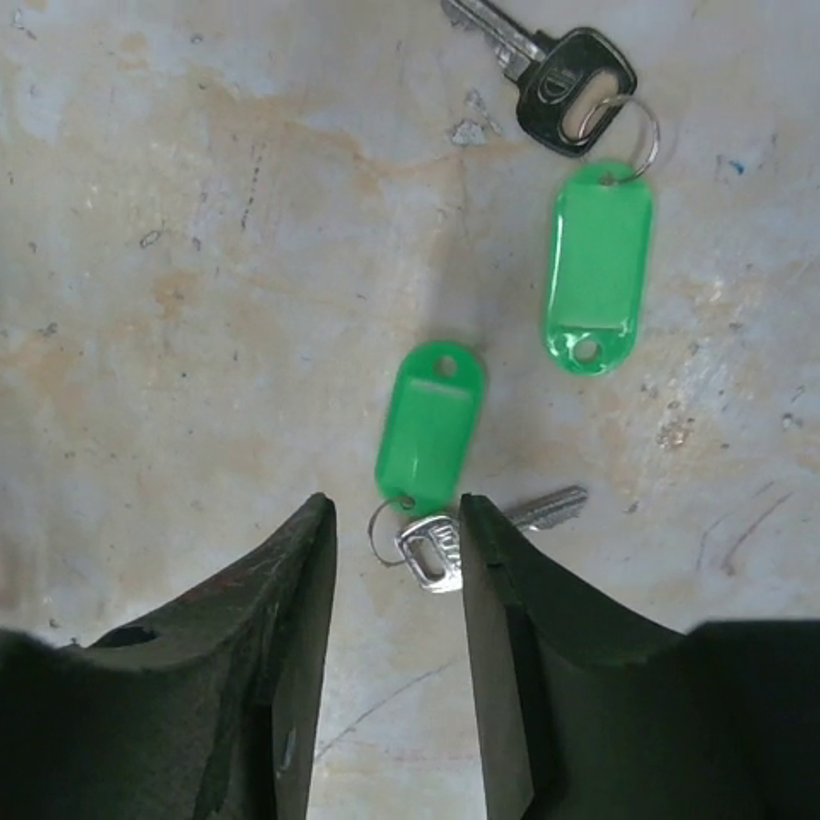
I'd like to know the width of the green tag at column 602, row 221.
0.021 metres
What's the range from the camera to the bare silver key at column 427, row 542?
(A) 0.188 metres (B) 0.132 metres (C) 0.268 metres
A
Estimate the actual length of the green tag at column 602, row 221.
(A) 0.094 metres (B) 0.048 metres
B
